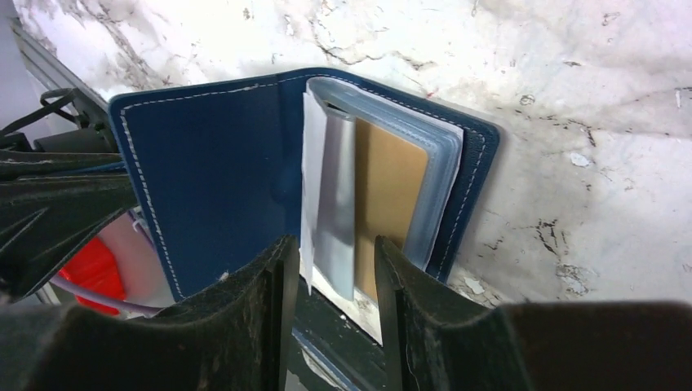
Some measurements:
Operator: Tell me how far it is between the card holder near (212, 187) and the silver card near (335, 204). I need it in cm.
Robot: ~5.2 centimeters
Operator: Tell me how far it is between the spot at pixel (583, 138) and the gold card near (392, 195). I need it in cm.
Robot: ~6.4 centimeters
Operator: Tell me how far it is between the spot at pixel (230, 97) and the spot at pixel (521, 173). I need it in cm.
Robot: ~10.9 centimeters
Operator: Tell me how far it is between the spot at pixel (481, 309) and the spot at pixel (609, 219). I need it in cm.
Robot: ~6.2 centimeters
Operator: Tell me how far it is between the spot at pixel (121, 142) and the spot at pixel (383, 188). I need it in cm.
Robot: ~9.4 centimeters
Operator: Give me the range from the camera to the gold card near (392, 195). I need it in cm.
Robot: ~13.8 centimeters
